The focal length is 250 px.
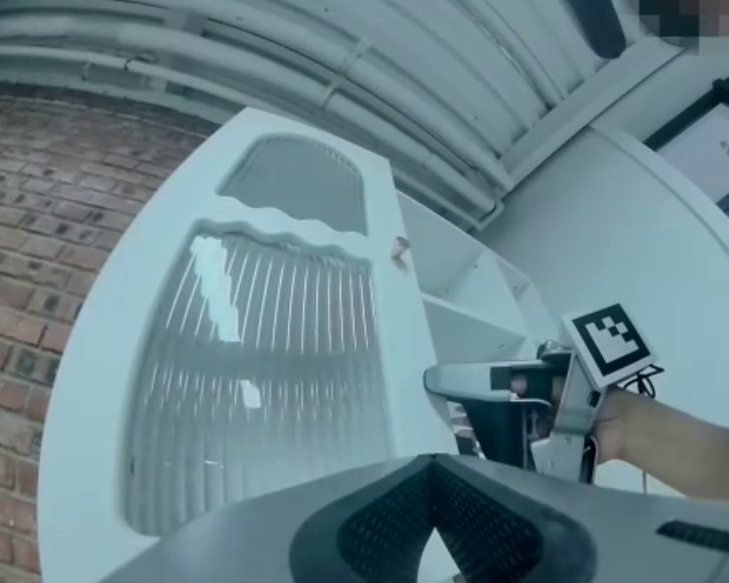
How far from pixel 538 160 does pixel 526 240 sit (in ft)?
1.691

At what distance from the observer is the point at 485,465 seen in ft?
0.251

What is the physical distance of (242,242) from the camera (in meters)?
0.245

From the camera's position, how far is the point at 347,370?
20.5cm

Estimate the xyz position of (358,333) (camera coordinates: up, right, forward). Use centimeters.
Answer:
(-3.8, -0.6, 22.8)

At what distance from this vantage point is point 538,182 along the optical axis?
4.041 ft

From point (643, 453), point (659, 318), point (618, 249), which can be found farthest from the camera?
point (618, 249)

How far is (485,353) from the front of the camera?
546 mm

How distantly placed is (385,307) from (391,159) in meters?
1.083

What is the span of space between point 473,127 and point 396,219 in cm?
140.9

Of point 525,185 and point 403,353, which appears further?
point 525,185

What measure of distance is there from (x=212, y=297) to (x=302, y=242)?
103 millimetres

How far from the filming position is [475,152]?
1.033m

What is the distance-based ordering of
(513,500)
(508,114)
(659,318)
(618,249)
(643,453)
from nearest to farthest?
(513,500)
(643,453)
(659,318)
(618,249)
(508,114)

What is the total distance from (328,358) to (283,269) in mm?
99

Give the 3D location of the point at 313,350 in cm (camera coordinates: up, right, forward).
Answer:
(-4.8, -4.3, 20.9)

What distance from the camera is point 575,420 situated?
0.117 meters

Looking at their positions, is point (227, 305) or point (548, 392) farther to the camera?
point (227, 305)

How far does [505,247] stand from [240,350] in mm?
1501

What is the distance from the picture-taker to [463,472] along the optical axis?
2.85 inches

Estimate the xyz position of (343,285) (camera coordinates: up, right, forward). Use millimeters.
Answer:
(6, -21, 257)

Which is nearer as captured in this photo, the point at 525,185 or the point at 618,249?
the point at 618,249

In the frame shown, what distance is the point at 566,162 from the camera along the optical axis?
1.086 m
